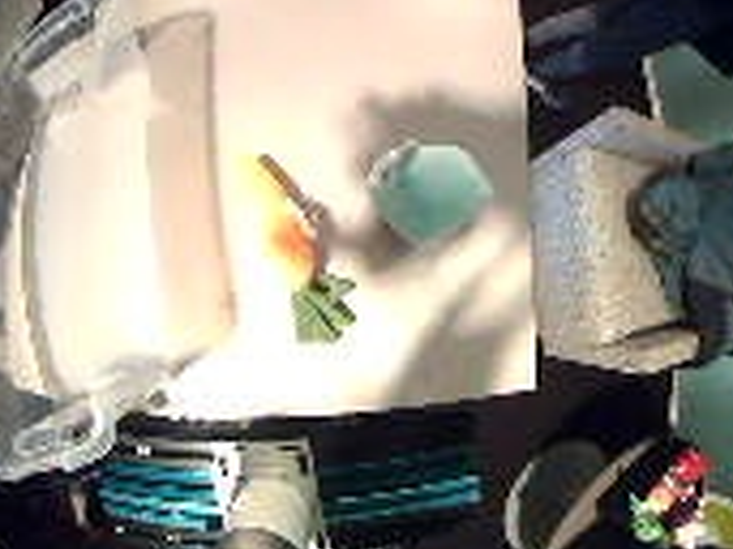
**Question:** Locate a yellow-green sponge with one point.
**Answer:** I can't find the yellow-green sponge in this picture.

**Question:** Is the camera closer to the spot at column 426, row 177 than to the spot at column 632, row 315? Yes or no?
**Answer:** Yes

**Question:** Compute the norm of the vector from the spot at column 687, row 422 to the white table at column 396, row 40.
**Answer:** Roughly 254 cm.

